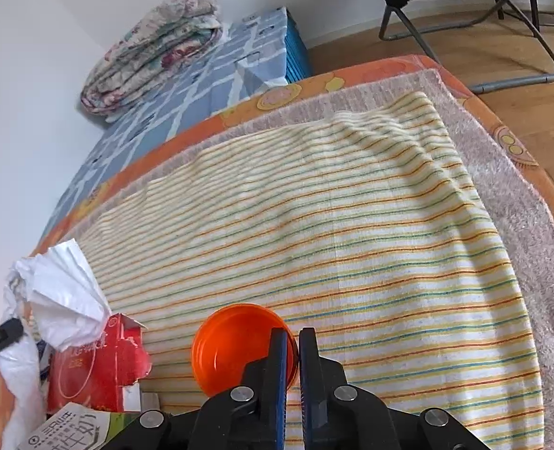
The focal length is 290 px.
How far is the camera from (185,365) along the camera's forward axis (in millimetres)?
162

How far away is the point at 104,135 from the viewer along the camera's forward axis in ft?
3.640

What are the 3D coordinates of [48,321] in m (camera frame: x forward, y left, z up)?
(0.149, 0.161, -0.060)

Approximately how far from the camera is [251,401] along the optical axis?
0.220 feet

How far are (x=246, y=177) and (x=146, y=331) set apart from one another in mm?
147

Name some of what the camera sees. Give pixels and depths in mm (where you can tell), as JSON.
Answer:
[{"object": "striped towel", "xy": [346, 230], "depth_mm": 168}, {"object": "orange cap", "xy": [228, 354], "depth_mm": 118}, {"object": "milk carton", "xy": [61, 439]}, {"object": "torn red carton", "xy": [95, 368], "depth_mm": 162}]

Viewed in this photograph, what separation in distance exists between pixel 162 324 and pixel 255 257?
86 millimetres

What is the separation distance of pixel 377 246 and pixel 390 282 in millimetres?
23

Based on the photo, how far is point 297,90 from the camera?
0.352 m

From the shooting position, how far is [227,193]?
0.789 ft

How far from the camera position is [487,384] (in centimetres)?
8.8

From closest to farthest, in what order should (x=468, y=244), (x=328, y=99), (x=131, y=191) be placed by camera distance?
(x=468, y=244) → (x=328, y=99) → (x=131, y=191)

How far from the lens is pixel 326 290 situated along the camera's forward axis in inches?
5.96

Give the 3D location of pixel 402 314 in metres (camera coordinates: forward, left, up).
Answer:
(0.125, -0.060, -0.041)

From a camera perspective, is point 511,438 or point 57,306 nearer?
point 511,438

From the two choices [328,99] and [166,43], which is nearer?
[328,99]

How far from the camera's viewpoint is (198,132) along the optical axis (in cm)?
39.6

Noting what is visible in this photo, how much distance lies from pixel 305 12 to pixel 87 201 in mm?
1379
